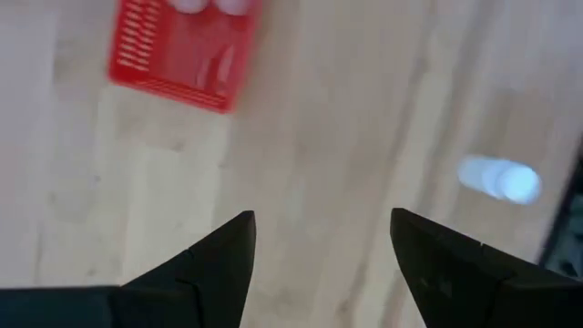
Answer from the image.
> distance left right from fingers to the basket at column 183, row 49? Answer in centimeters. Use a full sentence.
Relative to the jaws, the side-to-side position of the basket at column 183, row 49 is 12.6 centimeters left.
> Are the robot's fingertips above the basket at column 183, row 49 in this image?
No.
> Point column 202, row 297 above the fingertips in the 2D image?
No.
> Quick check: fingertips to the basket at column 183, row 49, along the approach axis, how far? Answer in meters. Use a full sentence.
Projected onto the approach axis, the distance from the fingertips to the basket at column 183, row 49 comes to 0.233 meters.
